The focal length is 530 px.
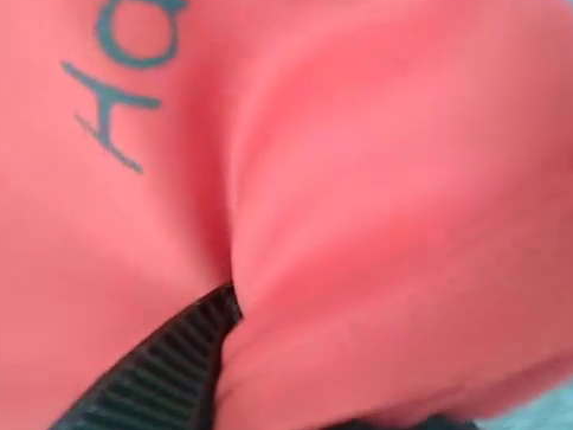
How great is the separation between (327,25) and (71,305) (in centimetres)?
9.2

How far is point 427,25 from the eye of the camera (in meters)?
0.106

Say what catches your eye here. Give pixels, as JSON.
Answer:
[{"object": "red cloth", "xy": [390, 204]}]

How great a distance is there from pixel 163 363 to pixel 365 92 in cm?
6.6

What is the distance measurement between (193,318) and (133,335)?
0.124ft

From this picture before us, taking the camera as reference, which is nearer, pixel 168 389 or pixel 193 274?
pixel 168 389

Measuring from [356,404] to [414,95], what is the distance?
6.2cm

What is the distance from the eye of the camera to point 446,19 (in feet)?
0.344

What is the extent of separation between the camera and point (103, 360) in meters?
0.143

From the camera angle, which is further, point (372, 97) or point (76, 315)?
point (76, 315)

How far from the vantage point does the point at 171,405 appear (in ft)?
0.291

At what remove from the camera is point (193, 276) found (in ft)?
0.442

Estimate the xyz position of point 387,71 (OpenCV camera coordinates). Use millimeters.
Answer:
(21, -30, 110)

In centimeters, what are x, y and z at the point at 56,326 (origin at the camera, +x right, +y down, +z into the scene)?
(-5.8, 2.8, 14.0)

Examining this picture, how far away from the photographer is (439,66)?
10.8cm

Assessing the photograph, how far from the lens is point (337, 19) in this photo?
0.107 m

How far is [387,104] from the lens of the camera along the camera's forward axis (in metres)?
0.111

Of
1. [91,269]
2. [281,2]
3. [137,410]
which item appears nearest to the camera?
[137,410]
